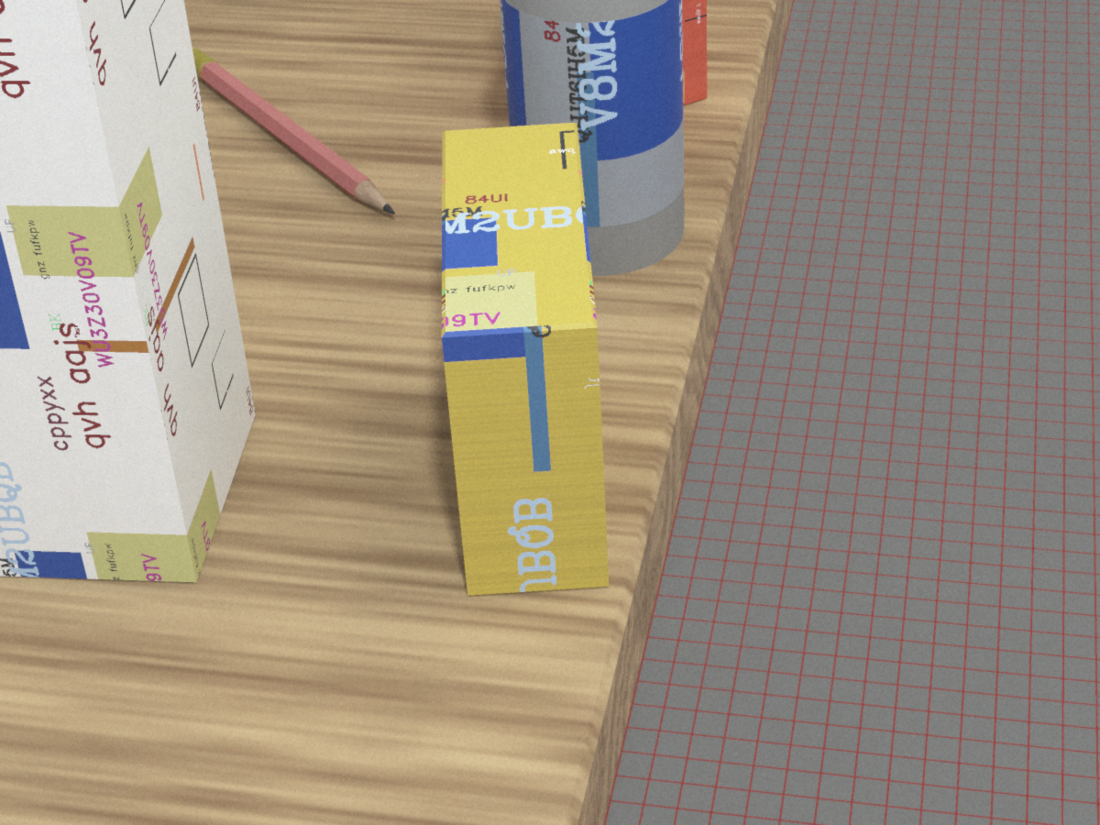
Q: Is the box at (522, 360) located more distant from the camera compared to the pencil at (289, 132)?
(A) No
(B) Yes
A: (A) No
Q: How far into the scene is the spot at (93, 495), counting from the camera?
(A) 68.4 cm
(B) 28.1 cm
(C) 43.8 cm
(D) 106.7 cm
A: (C) 43.8 cm
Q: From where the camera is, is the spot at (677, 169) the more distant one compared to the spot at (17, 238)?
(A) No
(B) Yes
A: (B) Yes
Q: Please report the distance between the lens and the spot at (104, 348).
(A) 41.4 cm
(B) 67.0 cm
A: (A) 41.4 cm
